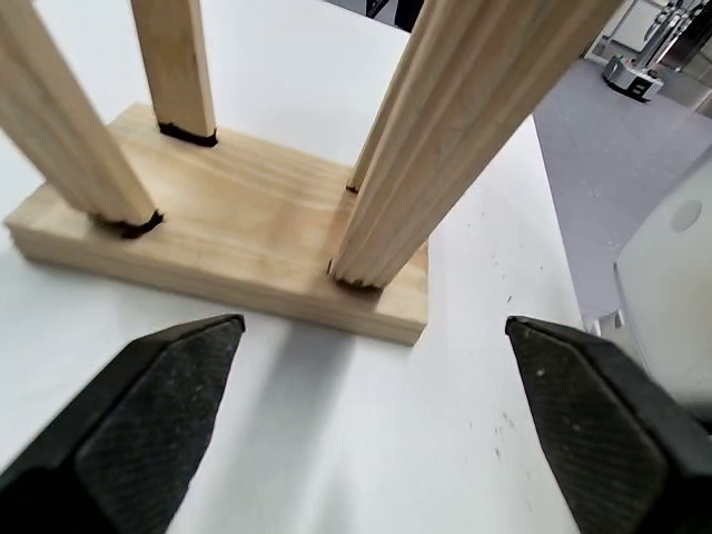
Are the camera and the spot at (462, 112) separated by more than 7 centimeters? Yes
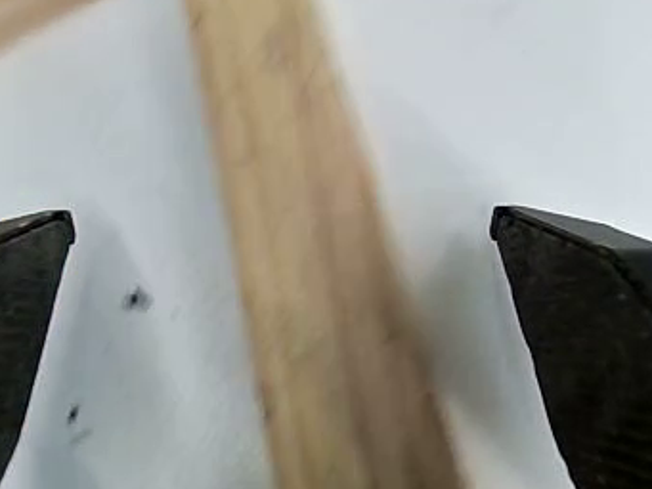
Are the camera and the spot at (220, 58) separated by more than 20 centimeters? No
